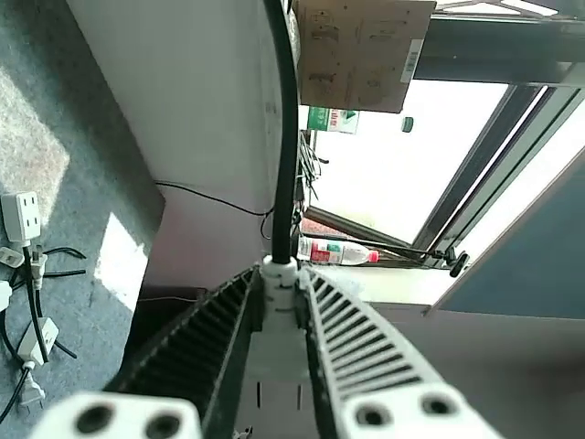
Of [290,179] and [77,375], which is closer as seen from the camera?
[290,179]

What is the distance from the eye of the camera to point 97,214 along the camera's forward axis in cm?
61.4

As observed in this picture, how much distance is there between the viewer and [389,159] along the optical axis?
1324 mm

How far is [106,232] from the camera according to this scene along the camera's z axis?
641mm

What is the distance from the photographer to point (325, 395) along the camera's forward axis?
0.08m

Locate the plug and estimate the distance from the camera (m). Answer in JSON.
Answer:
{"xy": [279, 315], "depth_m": 0.135}

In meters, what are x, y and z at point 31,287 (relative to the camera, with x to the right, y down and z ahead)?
(-0.286, 0.075, 0.452)

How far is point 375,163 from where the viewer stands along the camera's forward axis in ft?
4.41

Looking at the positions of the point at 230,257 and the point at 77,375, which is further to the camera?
the point at 230,257

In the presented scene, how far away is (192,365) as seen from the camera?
9.0cm

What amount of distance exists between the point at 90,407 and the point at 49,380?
539mm

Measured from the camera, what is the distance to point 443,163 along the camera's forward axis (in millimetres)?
1306

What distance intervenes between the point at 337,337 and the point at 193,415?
0.129 ft

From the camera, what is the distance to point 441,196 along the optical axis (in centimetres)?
142.7

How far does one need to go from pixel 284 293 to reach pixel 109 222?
590mm

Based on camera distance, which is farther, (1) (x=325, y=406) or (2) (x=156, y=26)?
(2) (x=156, y=26)

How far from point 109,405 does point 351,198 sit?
1.47 meters

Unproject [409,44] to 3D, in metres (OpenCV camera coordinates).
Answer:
(0.154, -0.232, 0.551)
